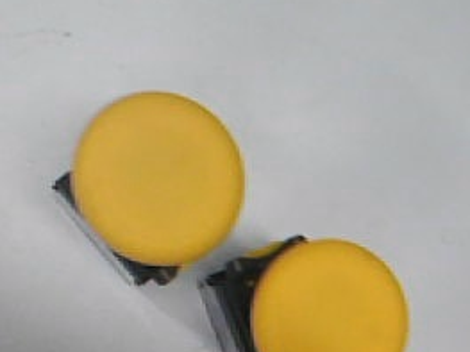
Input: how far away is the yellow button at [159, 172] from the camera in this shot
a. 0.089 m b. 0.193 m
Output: b
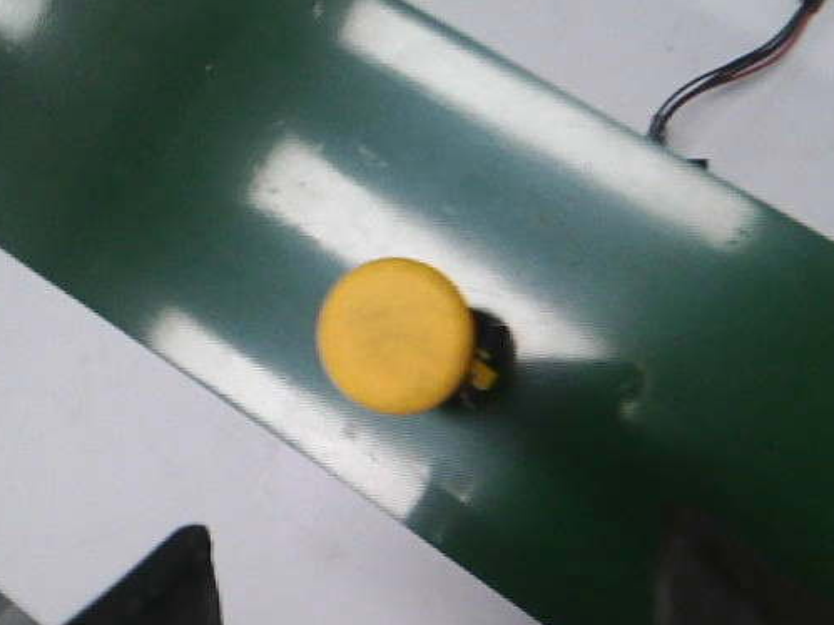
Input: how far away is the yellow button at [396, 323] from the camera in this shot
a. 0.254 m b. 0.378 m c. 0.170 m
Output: c
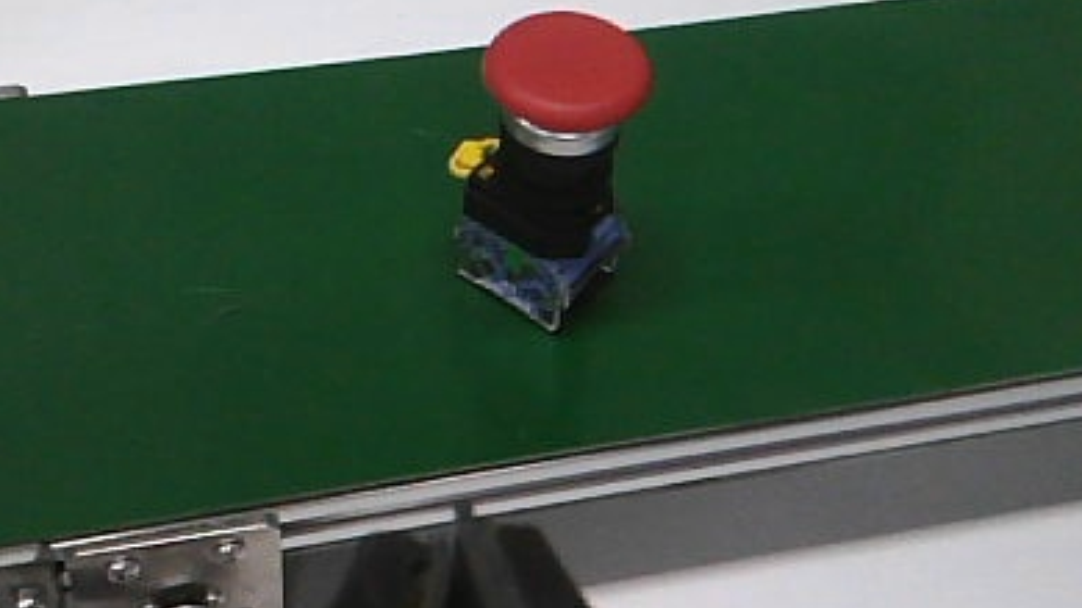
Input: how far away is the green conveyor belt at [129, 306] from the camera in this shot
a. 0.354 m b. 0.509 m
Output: a
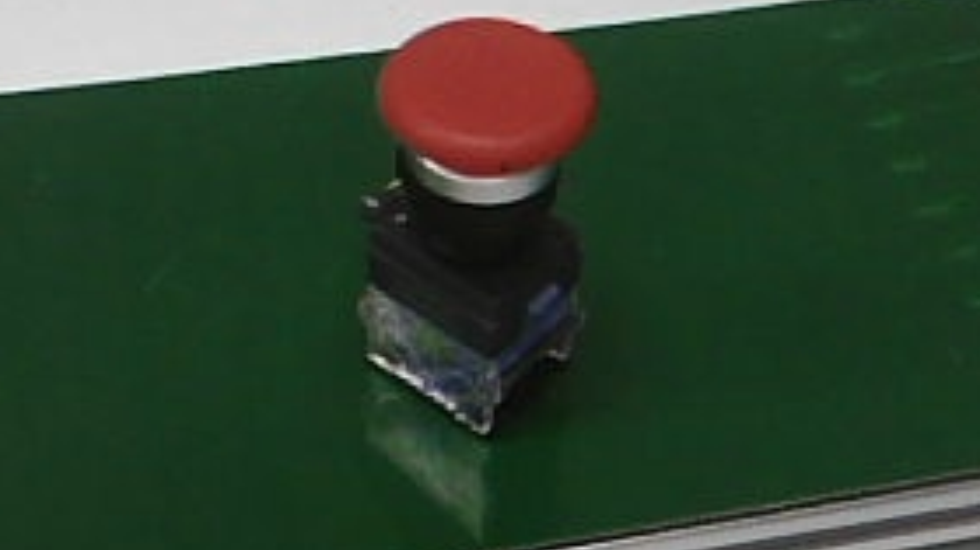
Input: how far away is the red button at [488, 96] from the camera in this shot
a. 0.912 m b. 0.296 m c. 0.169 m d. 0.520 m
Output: b
